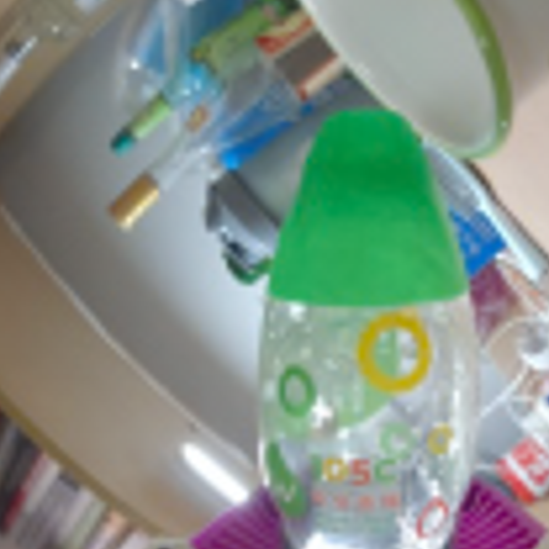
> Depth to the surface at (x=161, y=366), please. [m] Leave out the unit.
0.758
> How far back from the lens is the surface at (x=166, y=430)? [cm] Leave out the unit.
54.8
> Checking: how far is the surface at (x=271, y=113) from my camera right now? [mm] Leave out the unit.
400
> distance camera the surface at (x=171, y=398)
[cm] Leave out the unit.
62.5
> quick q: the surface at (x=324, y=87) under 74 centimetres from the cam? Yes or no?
Yes
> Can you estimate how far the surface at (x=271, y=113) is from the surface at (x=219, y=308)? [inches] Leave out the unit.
15.7
